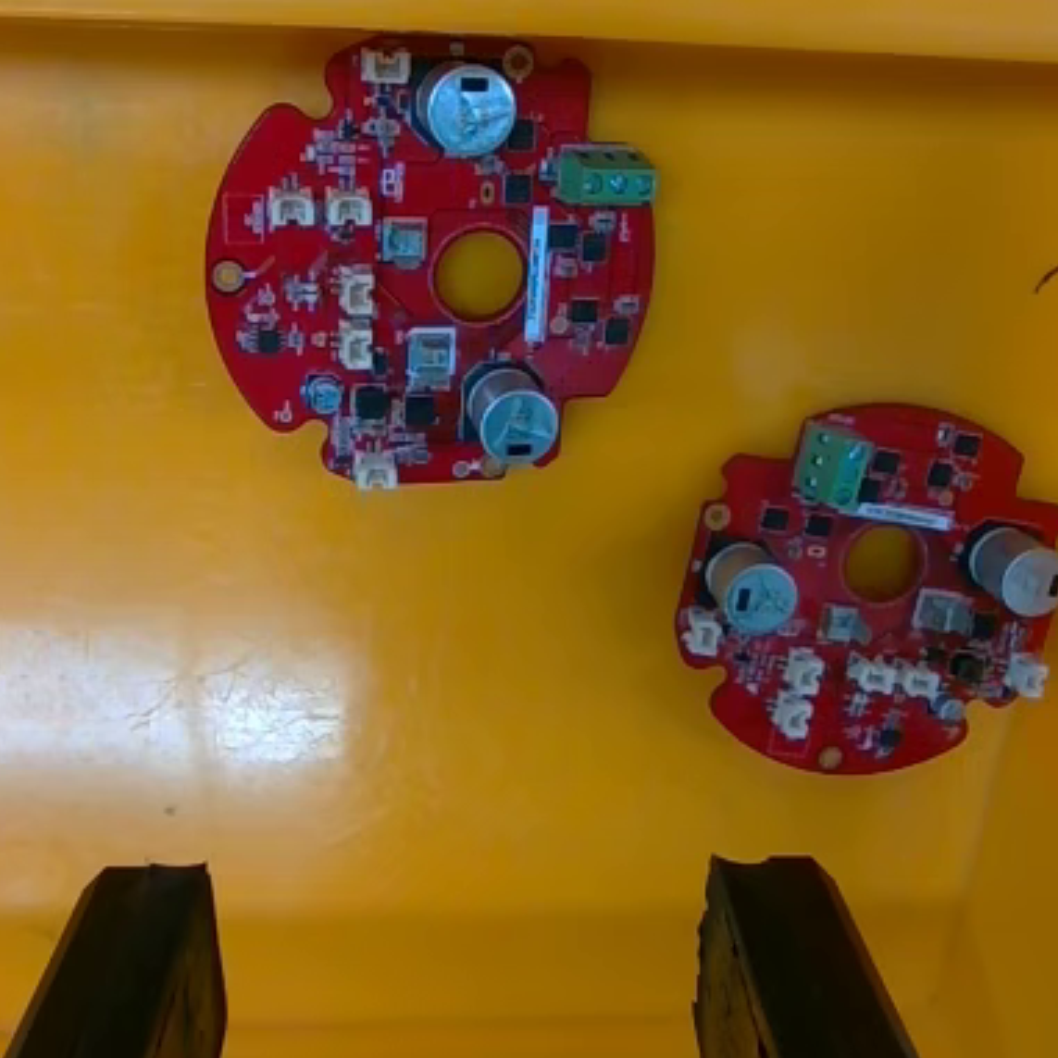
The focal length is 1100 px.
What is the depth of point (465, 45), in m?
0.202
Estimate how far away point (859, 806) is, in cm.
28.6
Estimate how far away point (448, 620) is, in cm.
25.9
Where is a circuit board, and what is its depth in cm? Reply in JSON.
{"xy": [778, 590], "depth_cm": 23.2}
